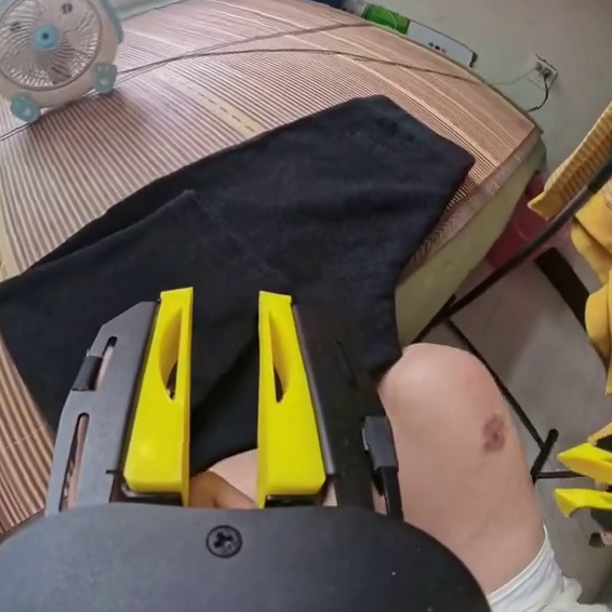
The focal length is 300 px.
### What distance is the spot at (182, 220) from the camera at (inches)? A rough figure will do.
14 inches

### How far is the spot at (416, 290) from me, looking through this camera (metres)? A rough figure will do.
0.44 metres

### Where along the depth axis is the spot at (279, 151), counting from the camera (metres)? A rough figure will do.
0.44 metres

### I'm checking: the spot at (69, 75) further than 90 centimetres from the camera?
Nope

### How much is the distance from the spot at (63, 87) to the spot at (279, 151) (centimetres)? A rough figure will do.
52 centimetres

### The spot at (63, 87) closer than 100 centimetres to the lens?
Yep

